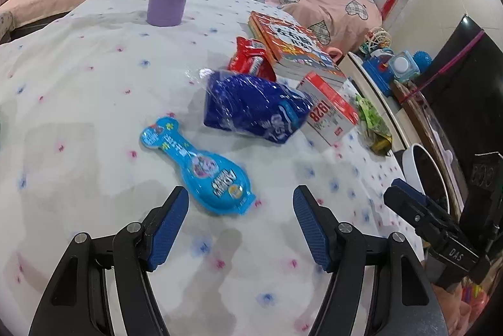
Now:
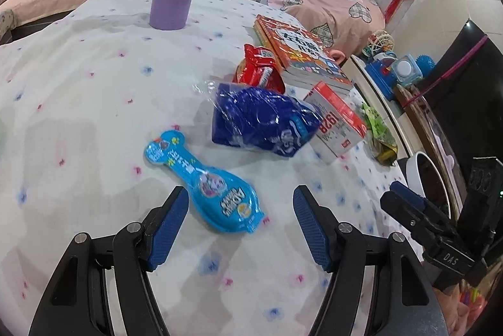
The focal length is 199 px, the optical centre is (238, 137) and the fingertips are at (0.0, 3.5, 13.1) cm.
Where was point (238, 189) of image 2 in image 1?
[230, 171]
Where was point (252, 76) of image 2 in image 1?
[243, 65]
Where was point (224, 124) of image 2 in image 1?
[214, 107]
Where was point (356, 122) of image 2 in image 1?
[347, 110]
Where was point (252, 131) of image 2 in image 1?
[242, 114]
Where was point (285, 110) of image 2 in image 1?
[274, 95]
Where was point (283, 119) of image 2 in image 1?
[273, 104]
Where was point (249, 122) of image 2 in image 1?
[239, 106]
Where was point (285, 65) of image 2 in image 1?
[277, 58]
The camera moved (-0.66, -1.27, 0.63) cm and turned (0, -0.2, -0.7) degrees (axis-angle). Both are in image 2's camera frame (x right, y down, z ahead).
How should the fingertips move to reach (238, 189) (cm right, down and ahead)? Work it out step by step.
Same point in image 1: (230, 171)
Lens distortion: small
With the camera's turn undone = (230, 171) rotated by (0, 0.2, 0.7) degrees = (230, 171)
Parallax in y = 171 - 189 = -18 px
Pixels from centre = 171 - 137 = 34 px
Depth = (focal length × move down - pixels from centre × move ahead) / parallax = (199 × (-1.27) - 34 × 0.63) / (-18) = (-252.73 - 21.42) / (-18) = -274.15 / (-18) = 15.2 cm
Right of the camera = (x - centre x) × depth / focal length = (238 - 238) × 15.2 / 199 = 0.0 cm
Down from the camera = (y - centre y) × depth / focal length = (189 - 137) × 15.2 / 199 = 4.0 cm
Offset = (right, down, depth) - fingertips = (0.0, 4.0, 15.2) - (0.0, 3.5, 13.1) = (0.0, 0.5, 2.1) cm
Would the fingertips close on that exact spot? no
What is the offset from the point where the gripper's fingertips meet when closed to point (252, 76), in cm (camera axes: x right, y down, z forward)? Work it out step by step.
Same point in image 1: (243, 65)
Lens distortion: too large to triangulate
Depth ≈ 16.9 cm
Right of the camera ≈ 1.2 cm
Down from the camera ≈ -5.4 cm
Offset = (right, down, depth) - fingertips = (1.2, -5.4, 16.9) - (0.0, 3.5, 13.1) = (1.2, -8.9, 3.8) cm
Would the fingertips close on that exact spot? no
